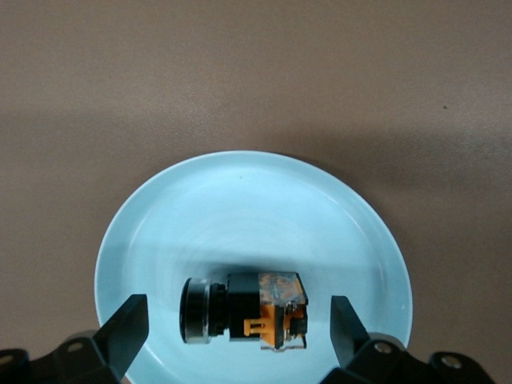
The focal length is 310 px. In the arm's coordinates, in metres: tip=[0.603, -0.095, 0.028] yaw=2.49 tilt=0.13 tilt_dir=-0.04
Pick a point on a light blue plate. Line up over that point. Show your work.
Light blue plate: at (240, 207)
Spot straight below the gripper: (239, 312)
Gap right in the image ≈ -0.002 m
Gap up in the image ≈ 0.052 m
Image right, in the arm's axes = (cos(yaw), sin(yaw)) = (cos(2.49), sin(2.49)) = (-0.795, 0.606)
Image up, in the arm's axes = (-sin(yaw), cos(yaw)) = (-0.606, -0.795)
Move = gap right × image right + gap up × image up = -0.002 × (-0.795, 0.606) + 0.052 × (-0.606, -0.795) = (-0.030, -0.043) m
New position = tip + move = (0.603, -0.095) + (-0.030, -0.043) = (0.573, -0.138) m
Distance to move = √((-0.030)² + (-0.043)²) = 0.052 m
Lined up already (within 0.02 m)? 0.052 ≥ 0.02, so no
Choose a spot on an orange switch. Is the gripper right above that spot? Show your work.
Orange switch: at (243, 310)
Spot straight below the gripper: (239, 312)
Gap right in the image ≈ 0.003 m
Gap up in the image ≈ 0.004 m
Image right, in the arm's axes = (cos(yaw), sin(yaw)) = (cos(2.49), sin(2.49)) = (-0.795, 0.606)
Image up, in the arm's axes = (-sin(yaw), cos(yaw)) = (-0.606, -0.795)
Move = gap right × image right + gap up × image up = 0.003 × (-0.795, 0.606) + 0.004 × (-0.606, -0.795) = (-0.005, -0.001) m
New position = tip + move = (0.603, -0.095) + (-0.005, -0.001) = (0.598, -0.096) m
Distance to move = √((-0.005)² + (-0.001)²) = 0.005 m
Lined up (within 0.02 m)? 0.005 < 0.02, so yes
